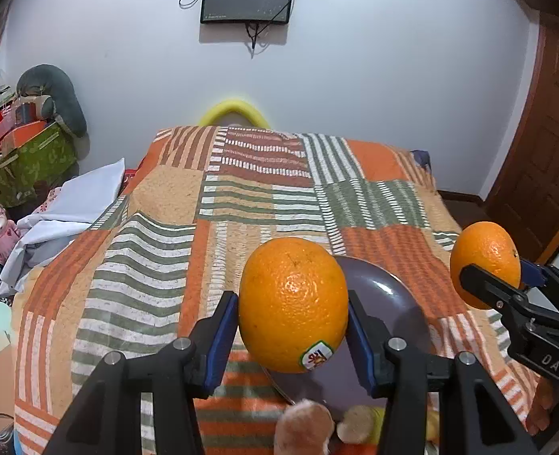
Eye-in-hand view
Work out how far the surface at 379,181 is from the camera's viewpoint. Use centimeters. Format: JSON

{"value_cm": 46.5}

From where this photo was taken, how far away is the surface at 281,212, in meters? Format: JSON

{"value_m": 0.393}

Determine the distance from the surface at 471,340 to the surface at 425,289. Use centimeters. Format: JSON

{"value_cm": 10.3}

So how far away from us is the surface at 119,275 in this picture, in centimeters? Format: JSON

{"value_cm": 22.8}

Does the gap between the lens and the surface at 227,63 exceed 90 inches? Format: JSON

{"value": false}

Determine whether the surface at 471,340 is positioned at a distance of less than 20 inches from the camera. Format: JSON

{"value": true}

